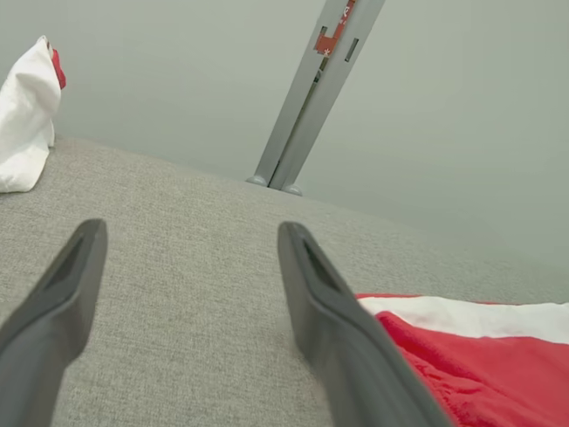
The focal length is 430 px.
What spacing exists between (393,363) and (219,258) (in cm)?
23.7

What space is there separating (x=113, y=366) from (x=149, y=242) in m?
0.10

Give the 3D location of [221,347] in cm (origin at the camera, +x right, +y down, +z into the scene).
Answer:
(-3.5, 7.5, 24.0)

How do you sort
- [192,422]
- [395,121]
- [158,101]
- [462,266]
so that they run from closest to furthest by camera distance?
[192,422]
[462,266]
[158,101]
[395,121]

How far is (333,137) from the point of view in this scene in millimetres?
755

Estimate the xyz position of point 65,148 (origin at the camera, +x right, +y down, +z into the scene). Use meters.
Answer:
(-0.200, -0.062, 0.361)

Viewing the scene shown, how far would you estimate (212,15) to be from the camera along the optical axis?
61.0cm

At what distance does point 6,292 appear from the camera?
20.4 centimetres

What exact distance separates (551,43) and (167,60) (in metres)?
0.58

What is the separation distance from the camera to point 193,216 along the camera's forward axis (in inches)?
13.35

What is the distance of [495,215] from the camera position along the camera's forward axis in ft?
2.94

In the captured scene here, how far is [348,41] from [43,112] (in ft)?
1.61

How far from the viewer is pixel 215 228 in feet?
1.10

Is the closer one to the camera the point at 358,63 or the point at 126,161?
the point at 126,161

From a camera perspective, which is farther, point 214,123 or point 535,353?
point 214,123

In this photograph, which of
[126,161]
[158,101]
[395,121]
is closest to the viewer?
[126,161]

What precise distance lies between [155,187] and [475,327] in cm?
25.9

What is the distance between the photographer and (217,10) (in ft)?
1.99

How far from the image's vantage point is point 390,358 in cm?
7.6

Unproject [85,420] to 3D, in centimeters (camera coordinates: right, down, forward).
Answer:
(-8.6, 9.3, 17.4)

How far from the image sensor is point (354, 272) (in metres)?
0.36

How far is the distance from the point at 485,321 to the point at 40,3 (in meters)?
0.66

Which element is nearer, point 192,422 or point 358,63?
point 192,422
